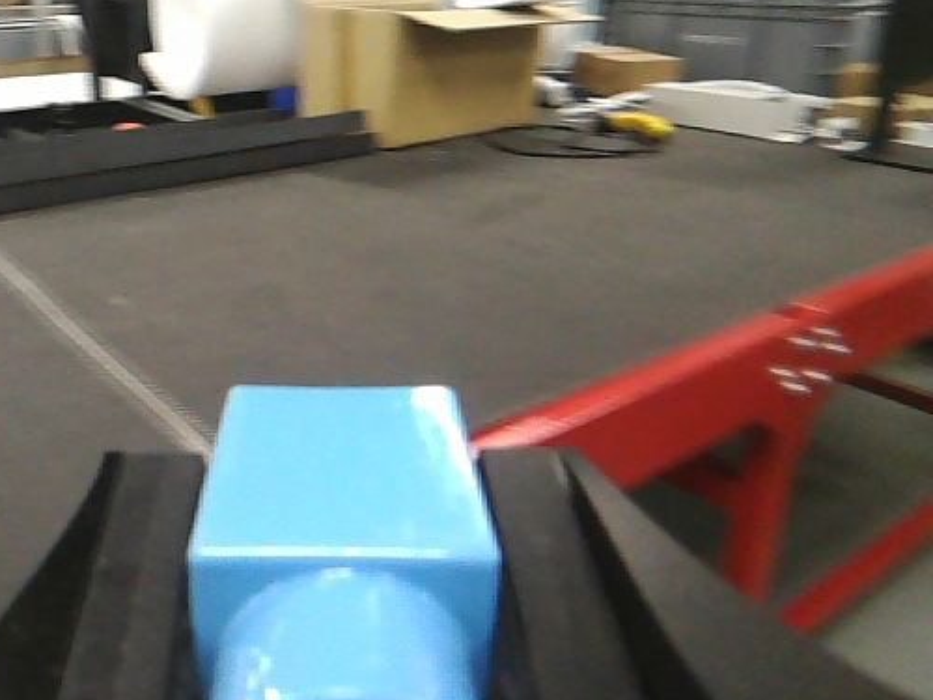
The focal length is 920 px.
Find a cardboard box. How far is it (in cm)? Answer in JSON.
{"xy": [433, 73], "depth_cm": 165.3}
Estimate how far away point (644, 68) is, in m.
2.06
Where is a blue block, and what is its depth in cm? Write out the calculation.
Pixel: (346, 559)
Opposite edges: (189, 565), (499, 565)
Size in the image = 499 - 189 = 310 px
Actual size ≈ 3.0 cm
Depth = focal length * actual size / size in the image = 920 * 3.0 / 310 = 8.9 cm
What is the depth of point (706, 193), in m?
1.41
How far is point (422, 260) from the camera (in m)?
1.14
